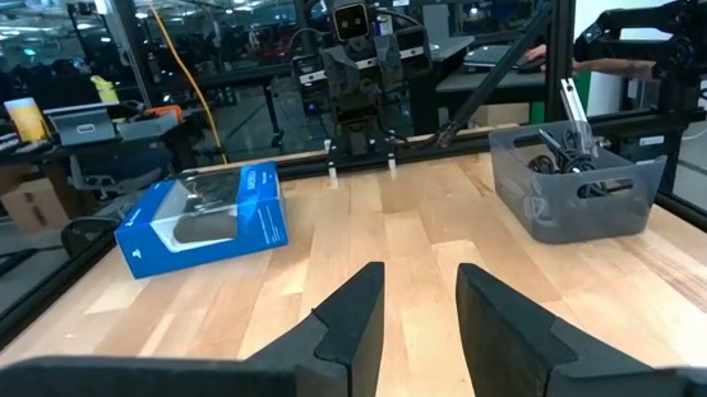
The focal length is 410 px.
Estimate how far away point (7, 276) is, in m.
2.592
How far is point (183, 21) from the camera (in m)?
3.164
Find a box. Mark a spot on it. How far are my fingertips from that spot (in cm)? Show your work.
Where the fingertips would meet: at (422, 281), depth ≈ 11.0 cm
Box: at (206, 217), depth ≈ 48.9 cm
Ahead = object depth - fingertip depth = 48.9 - 11.0 = 37.9 cm
Right of the fingertips ≈ -22.1 cm
Down from the fingertips ≈ -0.9 cm
Straight-line distance = √(ahead² + right² + down²) = √(37.9² + (-22.1)² + (-0.9)²) = 43.9 cm
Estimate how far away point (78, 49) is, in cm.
325.5
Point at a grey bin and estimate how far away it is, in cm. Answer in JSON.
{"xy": [563, 217], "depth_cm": 42.9}
